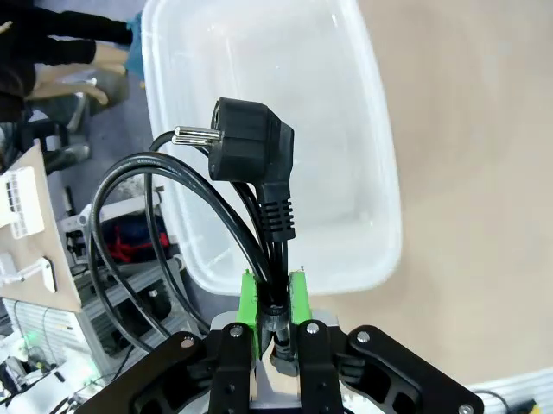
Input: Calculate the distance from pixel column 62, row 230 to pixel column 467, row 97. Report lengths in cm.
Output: 121.2 cm
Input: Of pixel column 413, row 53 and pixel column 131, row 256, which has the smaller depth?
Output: pixel column 413, row 53
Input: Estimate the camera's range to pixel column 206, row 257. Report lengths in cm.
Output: 32.2 cm
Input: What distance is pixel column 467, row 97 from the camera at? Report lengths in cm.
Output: 28.4 cm
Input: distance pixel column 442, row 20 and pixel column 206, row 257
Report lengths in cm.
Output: 37.6 cm
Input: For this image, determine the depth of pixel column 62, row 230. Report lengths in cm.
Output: 95.8 cm
